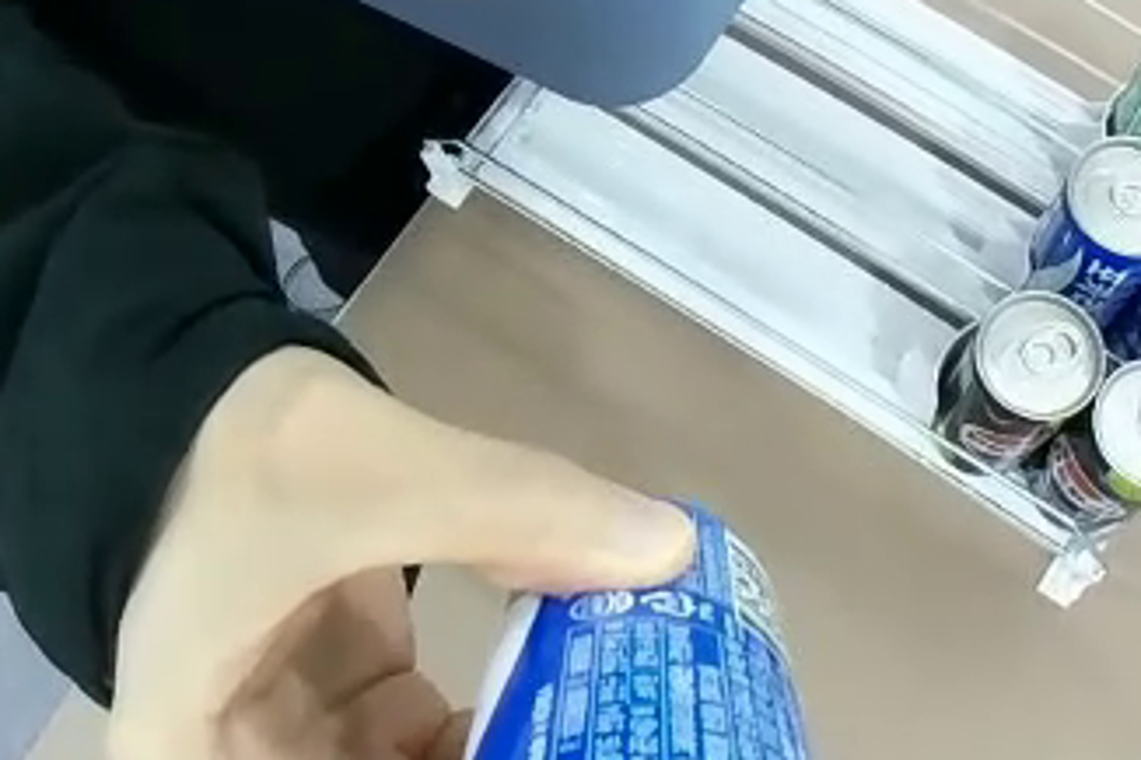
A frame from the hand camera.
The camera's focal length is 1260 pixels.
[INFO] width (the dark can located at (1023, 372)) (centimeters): 4.9
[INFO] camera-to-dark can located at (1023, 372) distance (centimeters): 46.9
